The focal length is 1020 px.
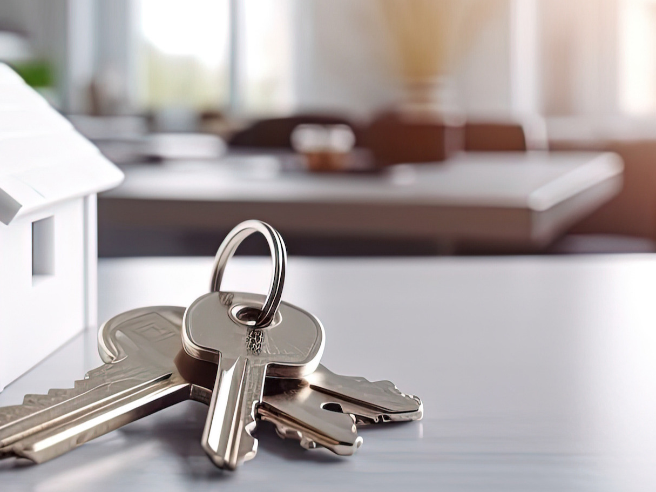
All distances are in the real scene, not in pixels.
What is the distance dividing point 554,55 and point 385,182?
4.34 metres

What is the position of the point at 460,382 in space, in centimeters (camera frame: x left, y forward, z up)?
(-7, 54, -7)

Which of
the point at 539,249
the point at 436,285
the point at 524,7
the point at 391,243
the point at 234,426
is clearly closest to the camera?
the point at 234,426

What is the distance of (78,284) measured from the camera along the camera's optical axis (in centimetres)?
58

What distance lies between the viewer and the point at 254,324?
1.48 feet

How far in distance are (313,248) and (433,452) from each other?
1.98 metres

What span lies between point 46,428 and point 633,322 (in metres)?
0.45

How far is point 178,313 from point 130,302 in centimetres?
24

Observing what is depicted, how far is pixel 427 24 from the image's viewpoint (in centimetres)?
581

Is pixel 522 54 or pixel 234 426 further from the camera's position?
pixel 522 54

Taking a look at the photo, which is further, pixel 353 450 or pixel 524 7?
pixel 524 7

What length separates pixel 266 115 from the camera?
5960 mm

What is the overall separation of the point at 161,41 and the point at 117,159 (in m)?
4.24

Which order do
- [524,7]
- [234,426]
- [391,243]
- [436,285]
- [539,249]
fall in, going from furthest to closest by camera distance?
[524,7], [539,249], [391,243], [436,285], [234,426]

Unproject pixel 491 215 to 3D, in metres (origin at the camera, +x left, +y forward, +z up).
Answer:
(-0.26, 1.71, 0.05)

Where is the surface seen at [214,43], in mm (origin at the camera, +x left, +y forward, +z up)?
(729, 6491, 1301)

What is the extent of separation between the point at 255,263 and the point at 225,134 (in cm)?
398

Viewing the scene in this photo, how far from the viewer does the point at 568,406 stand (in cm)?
50

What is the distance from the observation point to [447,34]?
5.87 meters

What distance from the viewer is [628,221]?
3.82 meters

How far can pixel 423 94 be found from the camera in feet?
18.8

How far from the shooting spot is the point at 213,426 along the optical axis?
0.38 m

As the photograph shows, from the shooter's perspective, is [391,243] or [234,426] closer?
[234,426]
